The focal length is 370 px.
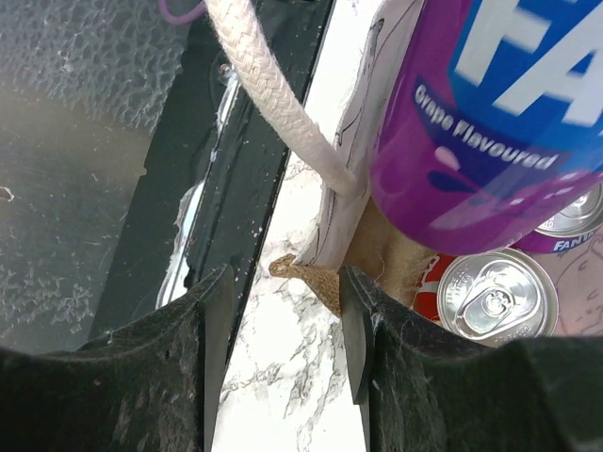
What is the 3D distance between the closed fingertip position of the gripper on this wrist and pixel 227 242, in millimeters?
177

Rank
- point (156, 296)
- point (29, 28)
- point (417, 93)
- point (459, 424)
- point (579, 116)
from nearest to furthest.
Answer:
point (459, 424) → point (579, 116) → point (417, 93) → point (156, 296) → point (29, 28)

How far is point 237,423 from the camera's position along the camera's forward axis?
0.291m

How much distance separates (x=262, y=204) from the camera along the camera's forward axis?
1.043ft

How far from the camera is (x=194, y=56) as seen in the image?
345 millimetres

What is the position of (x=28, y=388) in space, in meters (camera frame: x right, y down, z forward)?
(-0.030, 0.017, 0.040)

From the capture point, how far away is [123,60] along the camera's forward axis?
0.356 meters

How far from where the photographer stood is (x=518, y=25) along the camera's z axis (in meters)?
0.064

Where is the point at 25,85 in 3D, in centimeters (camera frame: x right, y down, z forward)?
(-27.8, -14.3, 36.7)

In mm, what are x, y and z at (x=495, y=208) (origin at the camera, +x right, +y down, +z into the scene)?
(53, -5, 101)

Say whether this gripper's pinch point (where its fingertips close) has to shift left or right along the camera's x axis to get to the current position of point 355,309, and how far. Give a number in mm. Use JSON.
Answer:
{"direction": "right", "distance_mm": 22}

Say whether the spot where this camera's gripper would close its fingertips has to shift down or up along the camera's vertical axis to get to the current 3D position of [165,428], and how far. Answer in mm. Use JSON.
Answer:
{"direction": "down", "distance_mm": 21}

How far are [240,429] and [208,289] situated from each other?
225 mm

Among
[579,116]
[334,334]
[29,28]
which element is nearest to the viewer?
[579,116]

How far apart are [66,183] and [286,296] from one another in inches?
9.20

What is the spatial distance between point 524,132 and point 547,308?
0.127m

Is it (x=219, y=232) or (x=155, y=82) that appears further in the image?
(x=155, y=82)

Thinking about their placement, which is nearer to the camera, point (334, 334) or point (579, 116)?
point (579, 116)

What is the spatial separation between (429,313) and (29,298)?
343 millimetres

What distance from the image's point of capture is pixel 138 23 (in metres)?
0.360

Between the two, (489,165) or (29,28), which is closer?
(489,165)

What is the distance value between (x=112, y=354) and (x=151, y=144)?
12.06 inches

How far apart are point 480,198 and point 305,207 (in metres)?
0.216

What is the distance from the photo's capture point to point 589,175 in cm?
8.4

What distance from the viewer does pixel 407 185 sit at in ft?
0.377

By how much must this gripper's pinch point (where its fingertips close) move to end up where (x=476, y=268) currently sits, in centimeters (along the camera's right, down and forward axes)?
(8.9, 0.1, 2.6)

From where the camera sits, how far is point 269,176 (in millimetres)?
321
